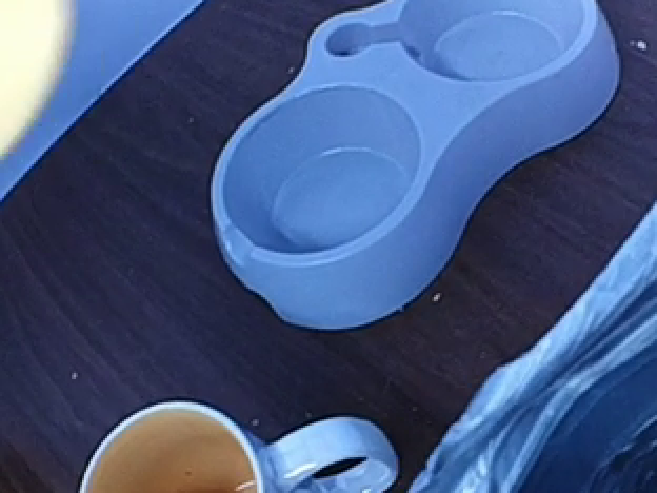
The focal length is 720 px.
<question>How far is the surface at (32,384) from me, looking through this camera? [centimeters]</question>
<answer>47 cm</answer>
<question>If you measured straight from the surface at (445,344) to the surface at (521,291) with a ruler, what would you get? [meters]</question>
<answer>0.05 m</answer>
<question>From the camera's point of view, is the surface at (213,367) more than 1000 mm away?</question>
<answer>no</answer>
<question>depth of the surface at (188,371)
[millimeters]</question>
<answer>433 mm</answer>
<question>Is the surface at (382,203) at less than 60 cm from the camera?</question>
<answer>yes</answer>
